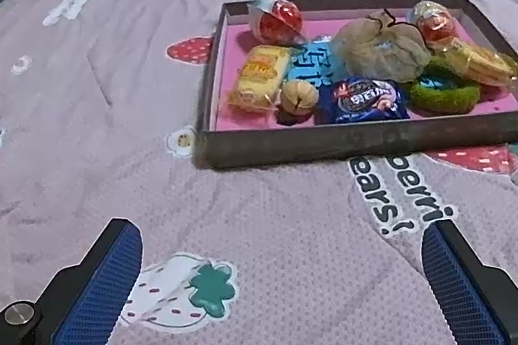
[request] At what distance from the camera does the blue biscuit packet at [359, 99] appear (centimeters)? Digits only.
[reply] 35.0
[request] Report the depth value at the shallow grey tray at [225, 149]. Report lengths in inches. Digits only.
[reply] 12.9
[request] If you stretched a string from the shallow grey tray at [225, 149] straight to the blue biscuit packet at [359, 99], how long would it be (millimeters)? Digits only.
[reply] 117
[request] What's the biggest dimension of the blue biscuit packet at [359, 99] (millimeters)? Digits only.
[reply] 72
